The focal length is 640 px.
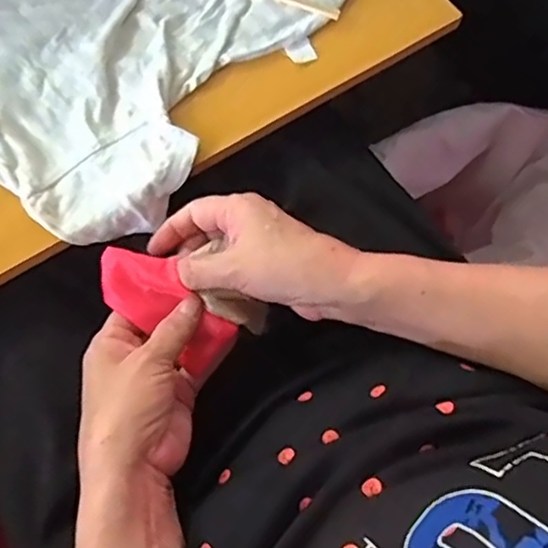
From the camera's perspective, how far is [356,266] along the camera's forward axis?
37.7cm

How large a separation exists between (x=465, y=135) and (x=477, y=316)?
45.4cm

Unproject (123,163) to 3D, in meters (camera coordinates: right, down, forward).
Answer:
(-0.105, -0.077, 0.440)

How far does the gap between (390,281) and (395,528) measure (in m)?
0.144

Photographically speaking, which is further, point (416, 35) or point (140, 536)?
point (416, 35)

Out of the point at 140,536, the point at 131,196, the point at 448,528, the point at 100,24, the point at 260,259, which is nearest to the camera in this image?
the point at 448,528

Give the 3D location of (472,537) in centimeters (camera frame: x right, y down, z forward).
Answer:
(7.2, 9.5, 23.7)

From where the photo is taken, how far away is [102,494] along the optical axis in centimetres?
33.3

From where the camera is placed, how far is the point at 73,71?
459mm

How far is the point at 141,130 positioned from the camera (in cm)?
44.4

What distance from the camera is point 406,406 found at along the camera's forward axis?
35.1cm

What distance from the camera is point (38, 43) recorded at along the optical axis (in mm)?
469

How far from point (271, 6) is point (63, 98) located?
175mm

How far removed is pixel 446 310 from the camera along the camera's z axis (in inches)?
14.73

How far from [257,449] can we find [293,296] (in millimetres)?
91

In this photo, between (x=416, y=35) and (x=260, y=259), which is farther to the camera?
(x=416, y=35)

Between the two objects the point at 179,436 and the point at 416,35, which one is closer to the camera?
the point at 179,436

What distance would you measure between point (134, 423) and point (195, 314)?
8.2cm

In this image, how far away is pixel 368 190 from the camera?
48.6 centimetres

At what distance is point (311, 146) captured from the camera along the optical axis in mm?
478

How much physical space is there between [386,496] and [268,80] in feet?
1.008

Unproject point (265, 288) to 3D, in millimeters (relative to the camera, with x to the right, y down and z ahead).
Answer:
(-5, 9, 385)

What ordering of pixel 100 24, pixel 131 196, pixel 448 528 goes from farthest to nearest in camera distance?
pixel 100 24 → pixel 131 196 → pixel 448 528
